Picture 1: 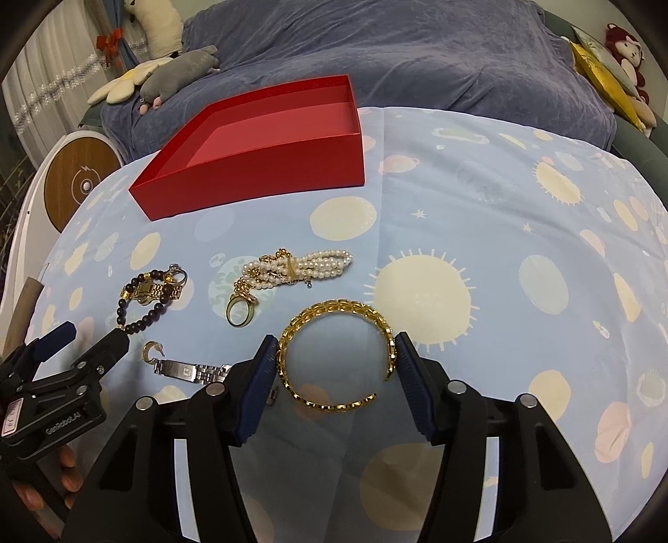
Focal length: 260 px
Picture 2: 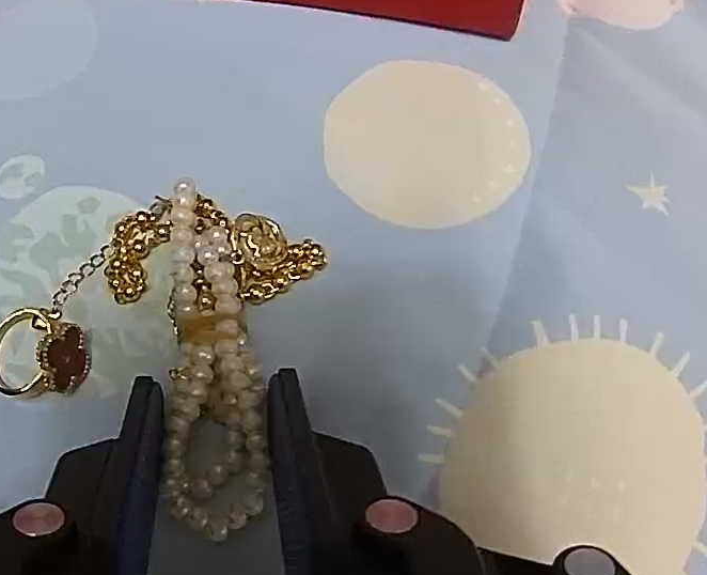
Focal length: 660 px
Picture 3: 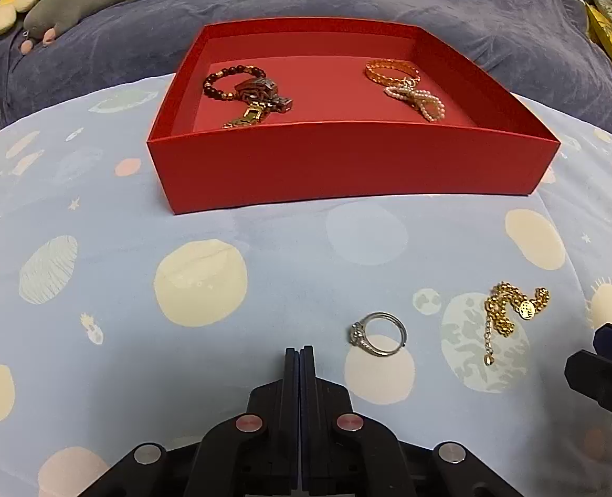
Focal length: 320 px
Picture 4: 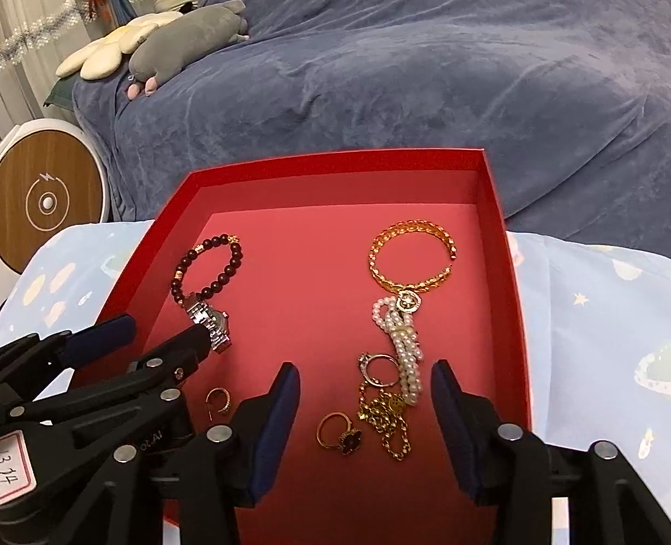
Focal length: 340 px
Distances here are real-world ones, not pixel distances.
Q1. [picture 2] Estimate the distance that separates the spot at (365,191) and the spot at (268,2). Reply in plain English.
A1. The estimated distance from the spot at (268,2) to the spot at (365,191) is 66 mm.

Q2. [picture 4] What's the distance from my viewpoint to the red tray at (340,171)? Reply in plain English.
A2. By my estimate, the red tray at (340,171) is 240 mm from the camera.

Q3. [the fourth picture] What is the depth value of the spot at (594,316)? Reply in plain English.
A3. The spot at (594,316) sits 154 mm from the camera.

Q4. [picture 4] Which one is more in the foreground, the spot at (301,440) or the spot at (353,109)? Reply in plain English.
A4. Looking at the spot at (301,440) and the spot at (353,109), what sits nearer the lens is the spot at (301,440).

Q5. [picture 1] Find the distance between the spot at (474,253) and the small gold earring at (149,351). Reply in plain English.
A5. Between the spot at (474,253) and the small gold earring at (149,351), the distance is 239 mm.

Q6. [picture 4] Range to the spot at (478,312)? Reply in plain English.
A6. The depth of the spot at (478,312) is 180 mm.

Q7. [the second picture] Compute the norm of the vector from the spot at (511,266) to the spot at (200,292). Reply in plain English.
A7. Straight-line distance, the spot at (511,266) to the spot at (200,292): 67 mm.

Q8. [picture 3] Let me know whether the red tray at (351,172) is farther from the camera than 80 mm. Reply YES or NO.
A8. YES

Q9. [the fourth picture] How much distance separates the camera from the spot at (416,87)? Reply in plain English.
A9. By my estimate, the spot at (416,87) is 536 mm from the camera.

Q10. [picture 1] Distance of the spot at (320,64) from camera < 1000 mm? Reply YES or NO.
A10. YES

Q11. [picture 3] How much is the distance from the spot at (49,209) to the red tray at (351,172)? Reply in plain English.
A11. The distance of the spot at (49,209) from the red tray at (351,172) is about 201 mm.

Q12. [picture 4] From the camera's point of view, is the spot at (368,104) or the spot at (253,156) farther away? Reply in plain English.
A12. Checking the spot at (253,156) against the spot at (368,104), the farther from the camera turns out to be the spot at (253,156).

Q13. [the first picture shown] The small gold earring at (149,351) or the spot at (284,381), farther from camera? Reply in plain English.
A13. When the small gold earring at (149,351) and the spot at (284,381) are compared by camera distance, the farther is the small gold earring at (149,351).

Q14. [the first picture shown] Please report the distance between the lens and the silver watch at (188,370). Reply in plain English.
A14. The camera sees the silver watch at (188,370) at a depth of 130 mm.

